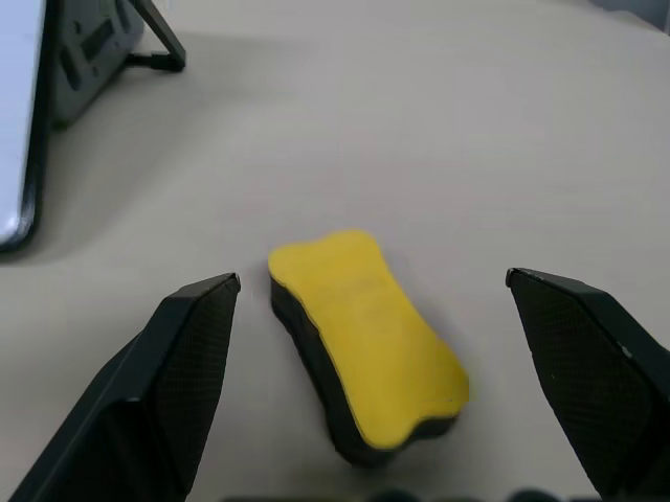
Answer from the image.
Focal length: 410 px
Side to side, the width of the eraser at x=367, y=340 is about 3.6 cm.
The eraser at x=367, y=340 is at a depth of 11.0 cm.
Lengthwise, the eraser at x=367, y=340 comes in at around 6.7 cm.
